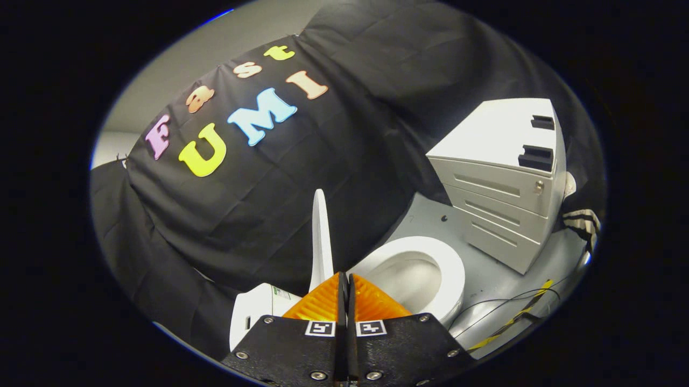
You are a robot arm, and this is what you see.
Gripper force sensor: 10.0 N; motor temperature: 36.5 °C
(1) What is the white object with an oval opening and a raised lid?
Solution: A toilet.
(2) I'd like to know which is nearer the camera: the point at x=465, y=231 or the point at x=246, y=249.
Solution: point at x=465, y=231
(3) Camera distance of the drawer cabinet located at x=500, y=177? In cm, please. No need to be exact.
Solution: 26
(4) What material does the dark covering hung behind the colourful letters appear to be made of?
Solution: It appears to be made of fabric.
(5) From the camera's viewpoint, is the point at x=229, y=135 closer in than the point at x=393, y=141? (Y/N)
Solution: Y
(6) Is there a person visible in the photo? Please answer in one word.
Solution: No
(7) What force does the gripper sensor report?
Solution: 10.0 N
